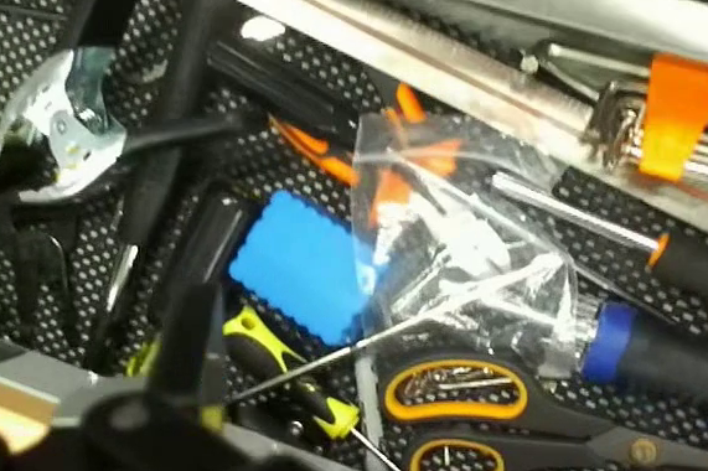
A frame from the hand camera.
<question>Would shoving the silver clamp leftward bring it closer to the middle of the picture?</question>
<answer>no</answer>
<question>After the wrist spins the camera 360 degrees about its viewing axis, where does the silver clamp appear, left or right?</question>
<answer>left</answer>
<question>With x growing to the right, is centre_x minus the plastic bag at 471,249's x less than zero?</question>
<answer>yes</answer>
